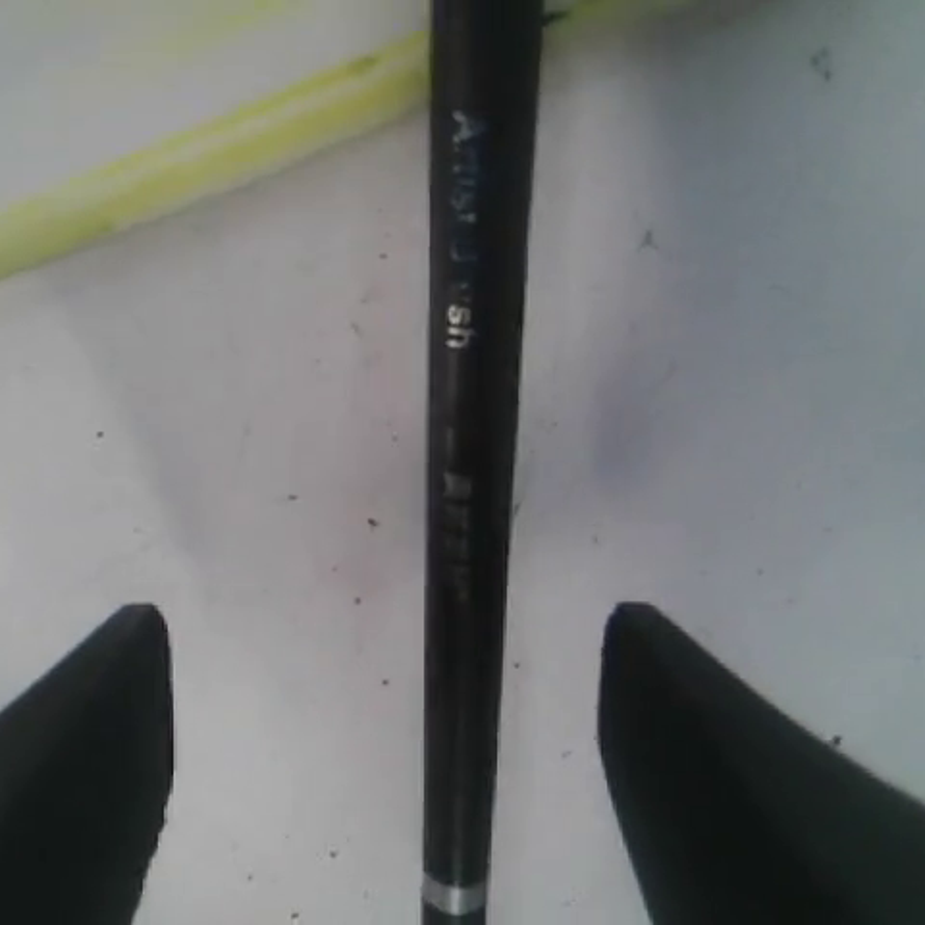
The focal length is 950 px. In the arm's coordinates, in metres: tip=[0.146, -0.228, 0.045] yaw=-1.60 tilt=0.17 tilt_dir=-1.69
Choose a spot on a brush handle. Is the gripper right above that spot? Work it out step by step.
Brush handle: pixel (486, 39)
Going straight down, the gripper lands at: (364, 586)
Error right in the picture ≈ 0.008 m
Error up in the picture ≈ 0.074 m
Picture right, in the arm's axes = (cos(yaw), sin(yaw)) = (cos(-1.60), sin(-1.60)) = (-0.029, -1.000)
Picture up, in the arm's axes = (-sin(yaw), cos(yaw)) = (1.000, -0.029)
Move = error right × picture right + error up × picture up = 0.008 × (-0.029, -1.000) + 0.074 × (1.000, -0.029) = (0.074, -0.010) m
Goal = tip + move = (0.146, -0.228) + (0.074, -0.010) = (0.220, -0.238) m
Distance to move = √(0.074² + (-0.010)²) = 0.075 m
Lined up (within 0.02 m)? 0.075 ≥ 0.02, so no
